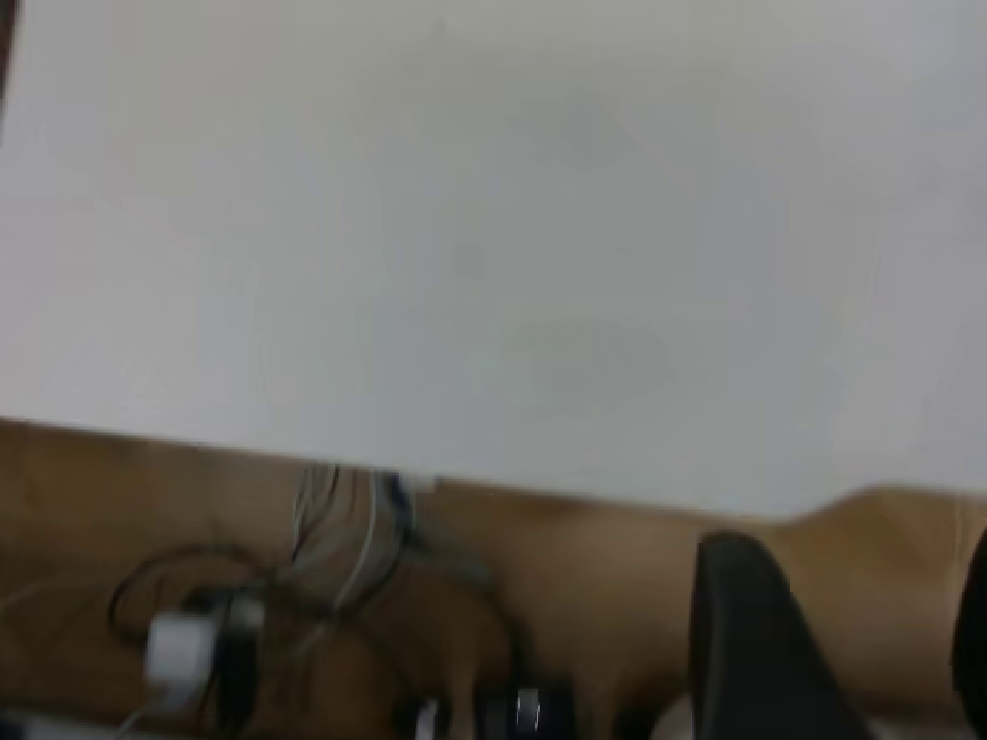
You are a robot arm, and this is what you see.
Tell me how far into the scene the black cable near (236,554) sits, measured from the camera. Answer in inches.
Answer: It's roughly 42.6 inches from the lens.
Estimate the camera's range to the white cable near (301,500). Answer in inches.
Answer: 42.4 inches, roughly.
